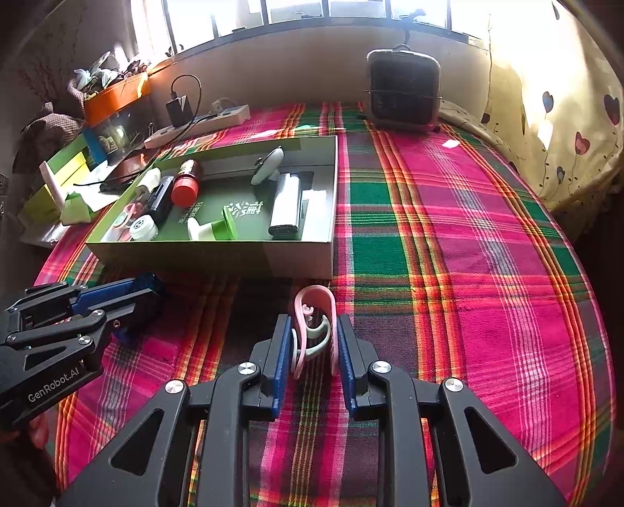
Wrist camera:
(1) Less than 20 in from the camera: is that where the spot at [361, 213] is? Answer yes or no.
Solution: Yes.
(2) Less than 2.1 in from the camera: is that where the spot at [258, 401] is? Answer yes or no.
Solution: No.
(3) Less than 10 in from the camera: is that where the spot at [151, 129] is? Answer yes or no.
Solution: No.
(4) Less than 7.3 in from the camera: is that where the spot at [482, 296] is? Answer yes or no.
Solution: Yes.
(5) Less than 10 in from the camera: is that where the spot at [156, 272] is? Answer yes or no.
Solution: Yes.
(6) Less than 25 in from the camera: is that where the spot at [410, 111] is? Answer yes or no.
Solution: Yes.
